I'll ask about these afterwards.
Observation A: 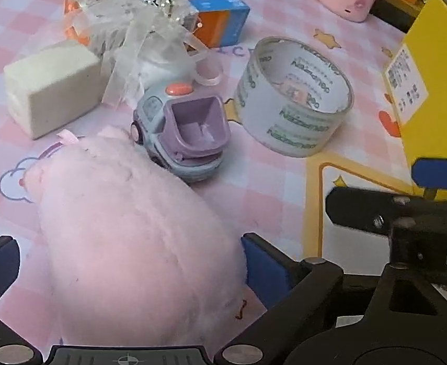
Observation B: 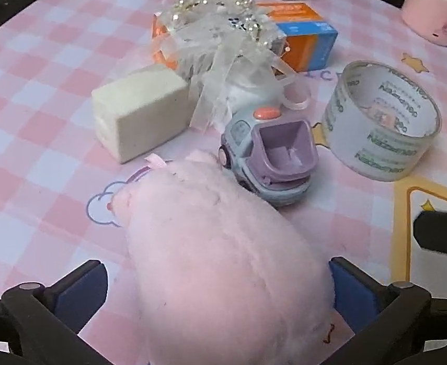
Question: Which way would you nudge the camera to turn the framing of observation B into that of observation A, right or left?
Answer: right

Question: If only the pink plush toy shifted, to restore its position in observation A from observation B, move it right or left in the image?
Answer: left

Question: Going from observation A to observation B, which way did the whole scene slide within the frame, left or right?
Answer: right

